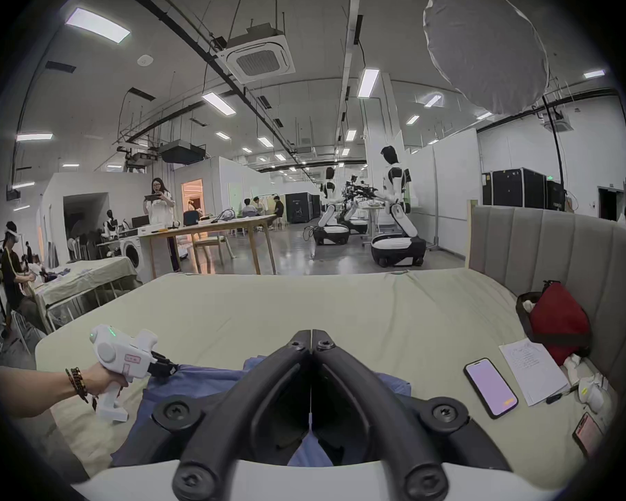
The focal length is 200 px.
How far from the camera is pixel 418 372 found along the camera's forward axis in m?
0.337

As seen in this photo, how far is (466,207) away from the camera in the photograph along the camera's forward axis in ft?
6.778

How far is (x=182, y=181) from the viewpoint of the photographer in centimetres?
644.4

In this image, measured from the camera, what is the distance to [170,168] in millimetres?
6131

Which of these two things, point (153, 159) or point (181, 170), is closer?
point (153, 159)

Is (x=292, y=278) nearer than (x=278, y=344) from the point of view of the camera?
No

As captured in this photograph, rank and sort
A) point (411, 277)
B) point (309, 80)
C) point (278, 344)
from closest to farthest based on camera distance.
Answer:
1. point (278, 344)
2. point (411, 277)
3. point (309, 80)

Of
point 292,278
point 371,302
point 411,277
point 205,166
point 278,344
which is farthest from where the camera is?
point 205,166

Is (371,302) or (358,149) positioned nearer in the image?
(371,302)

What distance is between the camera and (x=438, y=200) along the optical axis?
8.785ft

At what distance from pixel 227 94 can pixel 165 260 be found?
12.328ft

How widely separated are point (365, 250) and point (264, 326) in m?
2.943

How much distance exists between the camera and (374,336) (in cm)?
49.0

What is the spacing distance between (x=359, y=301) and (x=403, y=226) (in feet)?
6.340

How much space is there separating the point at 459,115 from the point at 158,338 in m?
9.930

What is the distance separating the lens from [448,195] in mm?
2414

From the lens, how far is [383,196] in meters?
2.102

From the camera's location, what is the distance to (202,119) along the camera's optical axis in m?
6.095

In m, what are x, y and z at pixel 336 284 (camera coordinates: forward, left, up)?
(0.894, -0.111, -0.157)

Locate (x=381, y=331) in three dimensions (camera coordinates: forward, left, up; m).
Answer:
(0.511, -0.196, -0.233)

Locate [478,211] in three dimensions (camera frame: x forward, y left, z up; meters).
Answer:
(0.742, -0.835, 0.197)

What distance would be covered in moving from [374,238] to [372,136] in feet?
13.951

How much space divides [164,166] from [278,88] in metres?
5.291
